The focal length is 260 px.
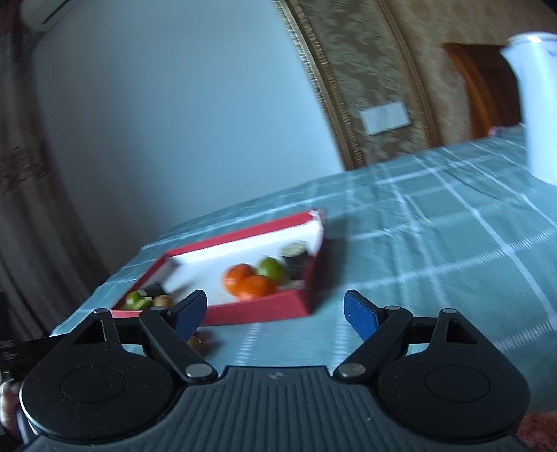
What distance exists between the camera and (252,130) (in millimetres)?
893

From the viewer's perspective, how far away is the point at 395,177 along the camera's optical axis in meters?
0.483

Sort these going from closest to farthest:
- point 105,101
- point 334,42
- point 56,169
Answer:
1. point 334,42
2. point 105,101
3. point 56,169

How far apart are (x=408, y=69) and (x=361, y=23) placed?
9.42 inches

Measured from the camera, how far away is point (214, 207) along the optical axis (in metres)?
1.002

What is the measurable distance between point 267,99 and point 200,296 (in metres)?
0.888

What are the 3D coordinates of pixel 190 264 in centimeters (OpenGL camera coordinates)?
(-15.7, -5.9, -46.3)

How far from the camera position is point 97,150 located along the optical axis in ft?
3.005

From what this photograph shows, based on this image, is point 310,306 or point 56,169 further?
point 56,169

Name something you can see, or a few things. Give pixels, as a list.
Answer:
- brownish fruit [196, 340]

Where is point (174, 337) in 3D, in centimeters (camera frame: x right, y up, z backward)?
(-3.1, -3.2, -7.1)

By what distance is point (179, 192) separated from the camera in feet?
3.229

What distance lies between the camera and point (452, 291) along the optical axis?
18.3 cm

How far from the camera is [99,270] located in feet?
3.542

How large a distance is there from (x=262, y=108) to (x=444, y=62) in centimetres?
79.9

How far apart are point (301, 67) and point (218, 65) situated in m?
0.307

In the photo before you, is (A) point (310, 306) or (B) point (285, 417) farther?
(A) point (310, 306)

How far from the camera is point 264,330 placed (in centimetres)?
24.0
